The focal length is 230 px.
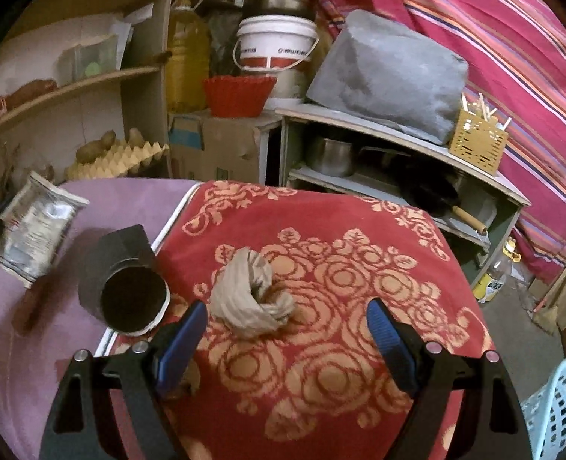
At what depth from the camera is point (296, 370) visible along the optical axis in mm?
132

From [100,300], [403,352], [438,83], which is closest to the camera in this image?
[403,352]

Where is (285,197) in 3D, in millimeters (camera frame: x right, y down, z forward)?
(3, -42, 293)

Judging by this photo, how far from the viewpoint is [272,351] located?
0.468 ft

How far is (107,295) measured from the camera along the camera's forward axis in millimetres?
107

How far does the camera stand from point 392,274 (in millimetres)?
204

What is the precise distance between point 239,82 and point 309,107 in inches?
9.30

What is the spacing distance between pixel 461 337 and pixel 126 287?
0.265 meters

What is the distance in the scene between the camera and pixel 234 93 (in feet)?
1.818

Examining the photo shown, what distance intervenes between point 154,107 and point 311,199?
615 millimetres

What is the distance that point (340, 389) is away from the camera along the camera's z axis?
121 millimetres

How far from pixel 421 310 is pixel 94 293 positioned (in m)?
0.254

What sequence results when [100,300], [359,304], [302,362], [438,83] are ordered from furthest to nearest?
1. [438,83]
2. [359,304]
3. [302,362]
4. [100,300]

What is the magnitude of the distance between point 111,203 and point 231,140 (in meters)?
0.363

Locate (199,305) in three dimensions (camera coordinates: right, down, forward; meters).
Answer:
(-0.040, 0.036, 0.101)

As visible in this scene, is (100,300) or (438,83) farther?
(438,83)

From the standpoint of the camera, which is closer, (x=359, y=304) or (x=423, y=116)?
(x=359, y=304)

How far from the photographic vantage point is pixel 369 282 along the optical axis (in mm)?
198

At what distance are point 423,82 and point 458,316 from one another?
0.589 meters

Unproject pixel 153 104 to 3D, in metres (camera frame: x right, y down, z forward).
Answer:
(-0.403, -0.394, 0.557)

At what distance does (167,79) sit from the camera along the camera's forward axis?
56.4 cm

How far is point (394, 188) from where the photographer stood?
0.685m

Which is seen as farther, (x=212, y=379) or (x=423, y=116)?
(x=423, y=116)
